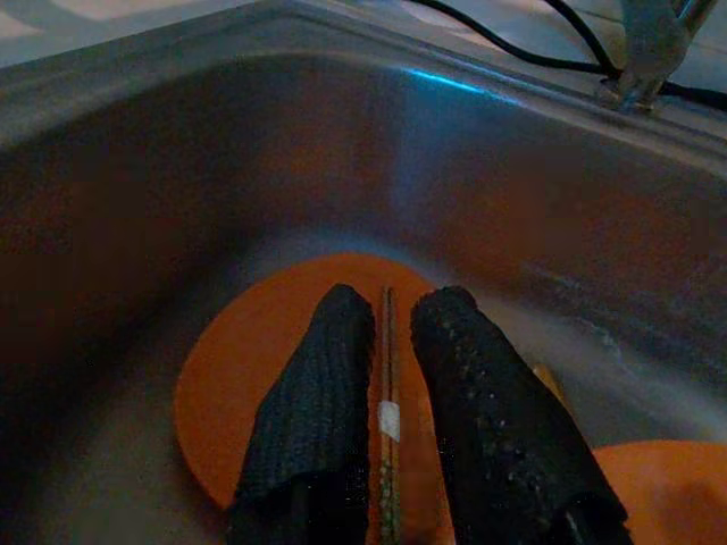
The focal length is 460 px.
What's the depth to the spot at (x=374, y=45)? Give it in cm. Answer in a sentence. The depth of the spot at (x=374, y=45) is 30.2 cm.
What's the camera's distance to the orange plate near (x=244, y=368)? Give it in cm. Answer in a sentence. The estimated depth of the orange plate near (x=244, y=368) from the camera is 27.2 cm.
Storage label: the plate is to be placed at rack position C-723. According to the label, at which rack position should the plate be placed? Rack position C-723.
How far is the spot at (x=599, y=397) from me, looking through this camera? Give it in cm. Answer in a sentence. The distance between the lens and the spot at (x=599, y=397) is 34.1 cm.
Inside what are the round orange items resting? Inside a metal sink.
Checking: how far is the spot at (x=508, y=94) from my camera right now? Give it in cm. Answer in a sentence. The spot at (x=508, y=94) is at a depth of 29.0 cm.
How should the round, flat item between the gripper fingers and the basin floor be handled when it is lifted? Grip the rim gently and securely.
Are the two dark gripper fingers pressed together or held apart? The two gripper fingers are held apart.
